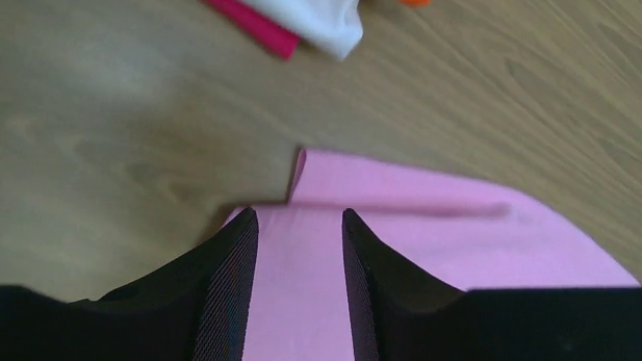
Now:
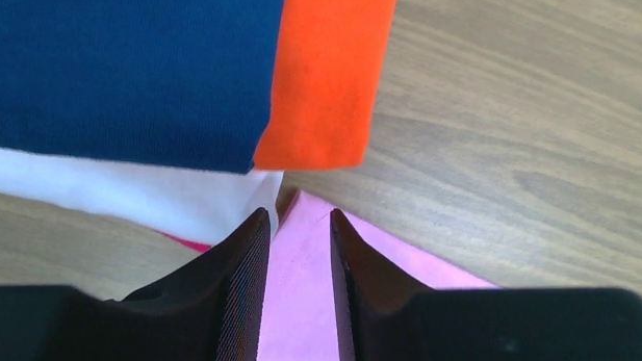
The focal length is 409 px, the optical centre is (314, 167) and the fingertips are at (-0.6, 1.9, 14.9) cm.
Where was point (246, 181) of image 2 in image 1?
out of view
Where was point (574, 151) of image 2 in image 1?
[546, 54]
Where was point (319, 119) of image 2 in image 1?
out of view
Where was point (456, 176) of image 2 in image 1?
[467, 50]
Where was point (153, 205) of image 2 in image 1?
out of view
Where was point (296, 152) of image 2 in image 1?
out of view
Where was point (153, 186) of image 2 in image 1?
out of view
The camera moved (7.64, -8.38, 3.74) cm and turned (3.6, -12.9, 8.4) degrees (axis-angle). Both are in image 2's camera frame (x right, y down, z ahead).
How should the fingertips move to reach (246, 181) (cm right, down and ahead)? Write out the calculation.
In image 1: out of view, so can't triangulate
Depth ~ 16.1 cm
Right of the camera = (x - centre x) * depth / focal length = (246 - 314) * 16.1 / 409 = -2.7 cm
Down from the camera = (y - centre y) * depth / focal length = (181 - 167) * 16.1 / 409 = 0.6 cm
From the fingertips = (right, down, depth) - fingertips = (-2.7, 0.6, 16.1) - (-0.6, 1.9, 14.9) = (-2.1, -1.3, 1.2) cm
Between the fingers? no
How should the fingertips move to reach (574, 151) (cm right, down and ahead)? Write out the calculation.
In image 1: (546, 54)
Lens distortion: small
Without the rotation = (546, 54) rotated by (-3.6, 12.9, -8.4) degrees = (659, 20)
Parallax in y = 20 - 151 = -131 px
Pixels from centre = 20 - 167 = -147 px
Depth = (focal length * move down - pixels from centre * move ahead) / parallax = (409 * (-8.38) - (-147) * 3.74) / (-131) = (-3427.42 - (-549.78)) / (-131) = -2877.64 / (-131) = 22.0 cm
Right of the camera ~ 14.2 cm
Down from the camera ~ -0.9 cm
From the fingertips = (right, down, depth) - fingertips = (14.2, -0.9, 22.0) - (-0.6, 1.9, 14.9) = (14.8, -2.8, 7.1) cm
Between the fingers? no
